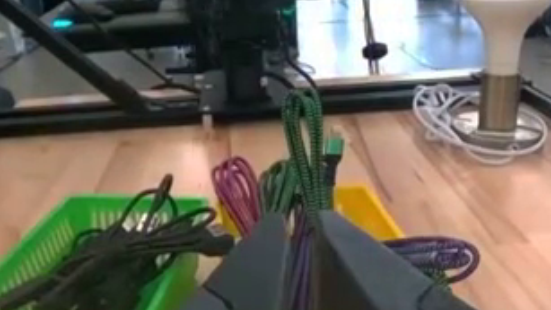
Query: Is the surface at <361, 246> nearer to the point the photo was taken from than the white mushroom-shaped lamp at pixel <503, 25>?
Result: yes
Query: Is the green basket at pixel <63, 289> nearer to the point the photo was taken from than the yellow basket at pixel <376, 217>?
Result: yes
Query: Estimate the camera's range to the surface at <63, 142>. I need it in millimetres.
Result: Maybe 713 millimetres.
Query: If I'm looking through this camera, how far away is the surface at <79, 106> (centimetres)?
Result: Its depth is about 77.2 centimetres.
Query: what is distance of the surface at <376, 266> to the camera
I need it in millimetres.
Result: I'd estimate 82 millimetres.
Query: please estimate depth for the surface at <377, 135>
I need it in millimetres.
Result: 684 millimetres or so.
